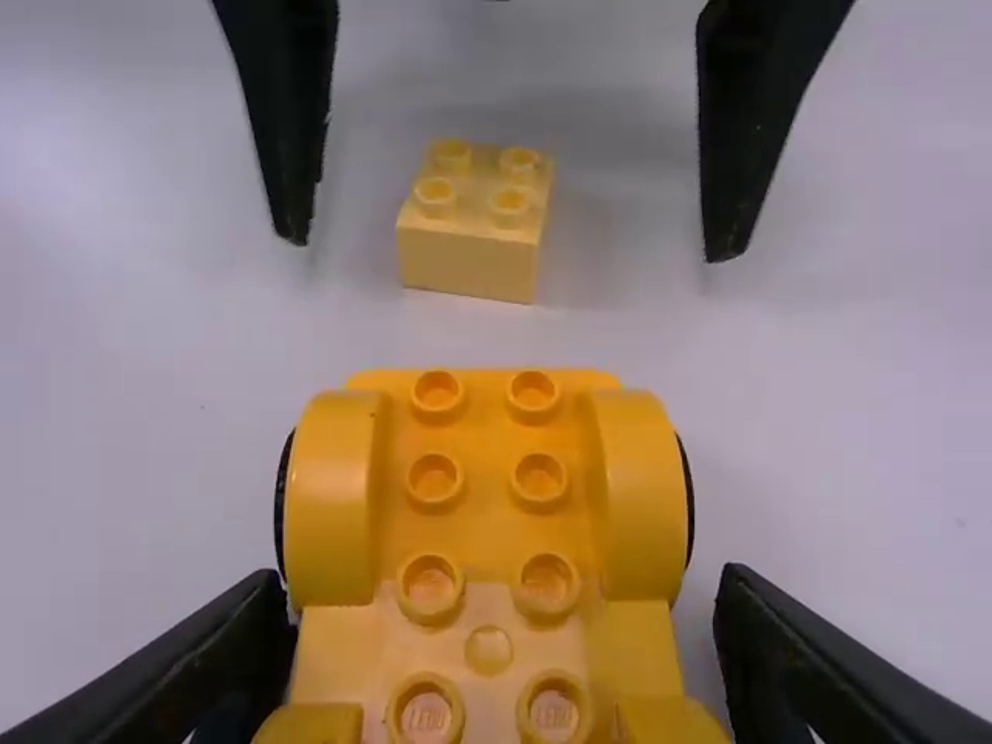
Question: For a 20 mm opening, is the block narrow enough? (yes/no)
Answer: no

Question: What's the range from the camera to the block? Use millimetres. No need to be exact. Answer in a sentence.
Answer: That's 133 mm.

